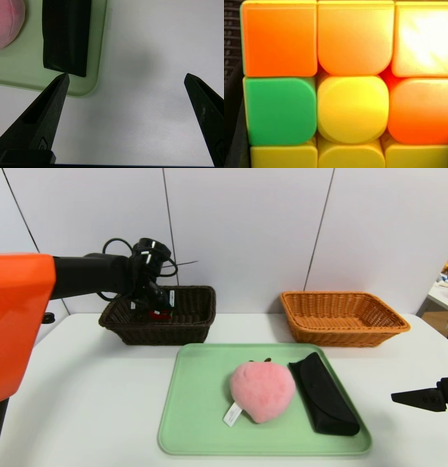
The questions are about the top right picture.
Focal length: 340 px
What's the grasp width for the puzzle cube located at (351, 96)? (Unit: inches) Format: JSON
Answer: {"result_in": 0.8}
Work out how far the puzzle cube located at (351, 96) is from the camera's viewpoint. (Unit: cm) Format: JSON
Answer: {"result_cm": 9.3}
